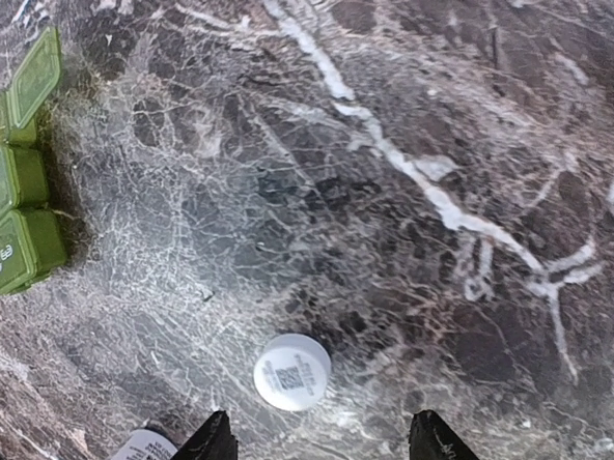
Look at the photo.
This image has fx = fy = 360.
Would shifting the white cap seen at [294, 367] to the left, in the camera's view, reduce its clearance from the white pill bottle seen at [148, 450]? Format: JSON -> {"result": "yes"}
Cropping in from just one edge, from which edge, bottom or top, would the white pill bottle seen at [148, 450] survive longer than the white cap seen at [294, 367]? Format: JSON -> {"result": "top"}
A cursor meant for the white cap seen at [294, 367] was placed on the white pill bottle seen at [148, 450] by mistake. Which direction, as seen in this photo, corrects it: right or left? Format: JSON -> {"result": "right"}
